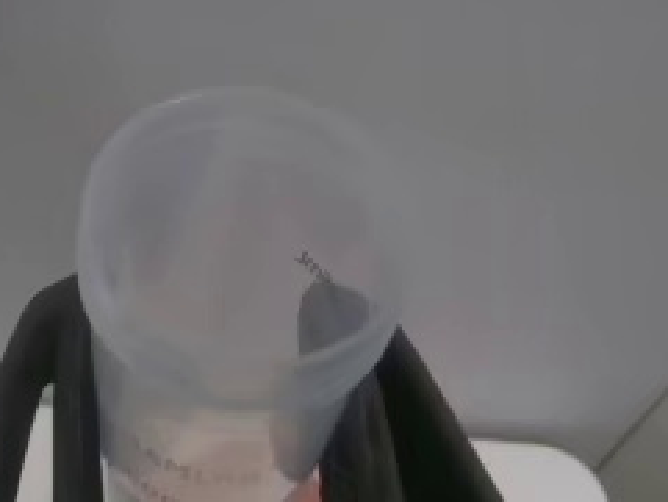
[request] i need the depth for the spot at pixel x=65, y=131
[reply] 11.9 inches
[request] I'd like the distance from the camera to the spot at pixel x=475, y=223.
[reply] 14.0 inches
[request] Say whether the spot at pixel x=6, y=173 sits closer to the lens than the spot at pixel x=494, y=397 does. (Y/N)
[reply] Y
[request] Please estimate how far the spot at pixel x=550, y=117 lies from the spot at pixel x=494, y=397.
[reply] 6.9 inches
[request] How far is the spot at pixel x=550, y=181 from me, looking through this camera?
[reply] 13.4 inches
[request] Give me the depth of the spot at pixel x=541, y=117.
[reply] 12.5 inches
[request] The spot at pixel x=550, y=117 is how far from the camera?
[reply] 12.5 inches
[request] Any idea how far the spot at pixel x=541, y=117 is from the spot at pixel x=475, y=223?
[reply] 2.0 inches
